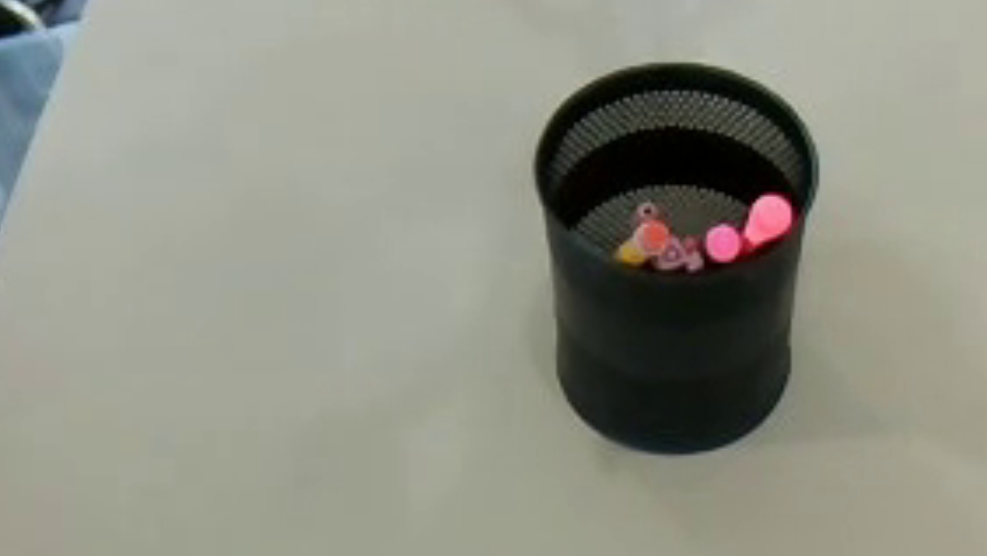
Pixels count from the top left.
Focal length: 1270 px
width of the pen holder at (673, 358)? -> Around 0.071 m, I'd say.
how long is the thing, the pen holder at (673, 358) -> Maybe 0.125 m.
